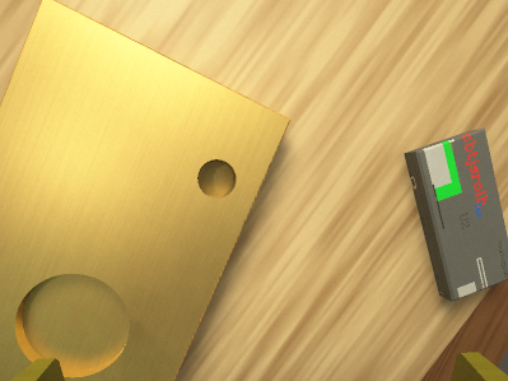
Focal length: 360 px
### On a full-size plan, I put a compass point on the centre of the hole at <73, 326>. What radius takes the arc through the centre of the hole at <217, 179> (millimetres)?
64

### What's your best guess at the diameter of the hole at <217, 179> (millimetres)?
12

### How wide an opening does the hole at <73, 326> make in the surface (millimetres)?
34

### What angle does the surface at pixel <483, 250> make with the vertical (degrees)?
90

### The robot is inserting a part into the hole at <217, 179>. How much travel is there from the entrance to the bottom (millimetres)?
12

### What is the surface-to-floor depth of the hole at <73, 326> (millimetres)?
5

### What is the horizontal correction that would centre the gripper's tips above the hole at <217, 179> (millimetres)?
48

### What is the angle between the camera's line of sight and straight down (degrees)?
8

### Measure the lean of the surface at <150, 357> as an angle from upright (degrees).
90

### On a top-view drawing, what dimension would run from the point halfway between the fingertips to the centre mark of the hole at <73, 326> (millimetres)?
53

